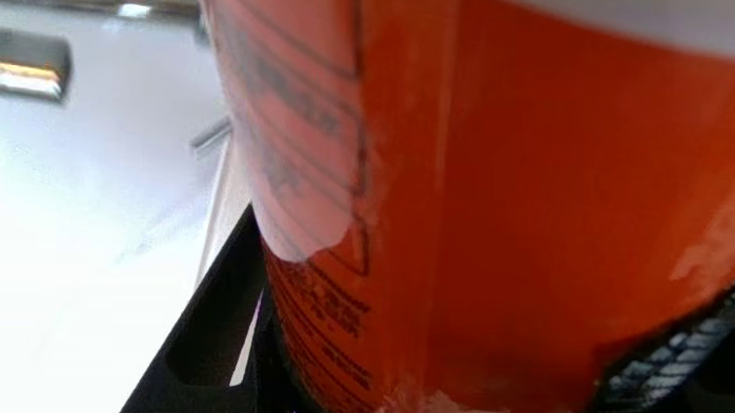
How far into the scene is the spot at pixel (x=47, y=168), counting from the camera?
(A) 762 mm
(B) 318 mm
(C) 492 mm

C

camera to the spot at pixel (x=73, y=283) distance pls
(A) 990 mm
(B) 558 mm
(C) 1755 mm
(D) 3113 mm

B

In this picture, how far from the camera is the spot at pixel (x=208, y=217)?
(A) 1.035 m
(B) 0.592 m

B

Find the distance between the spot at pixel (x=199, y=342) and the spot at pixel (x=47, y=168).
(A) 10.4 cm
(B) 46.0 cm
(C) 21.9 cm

B

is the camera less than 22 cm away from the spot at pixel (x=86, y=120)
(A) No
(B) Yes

A

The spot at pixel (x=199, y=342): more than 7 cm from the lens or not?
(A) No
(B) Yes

B

